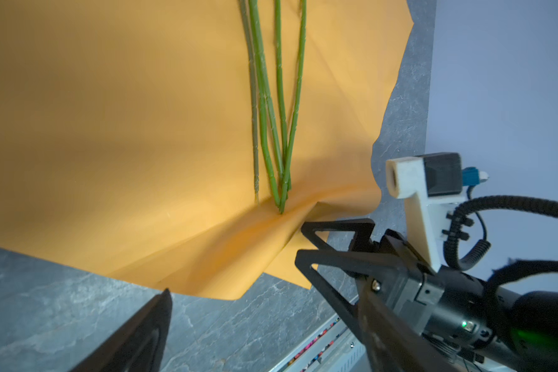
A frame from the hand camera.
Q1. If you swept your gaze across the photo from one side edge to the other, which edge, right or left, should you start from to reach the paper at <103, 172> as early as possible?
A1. left

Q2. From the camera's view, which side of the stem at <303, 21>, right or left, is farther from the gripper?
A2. right

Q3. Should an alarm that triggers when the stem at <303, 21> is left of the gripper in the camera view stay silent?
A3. yes

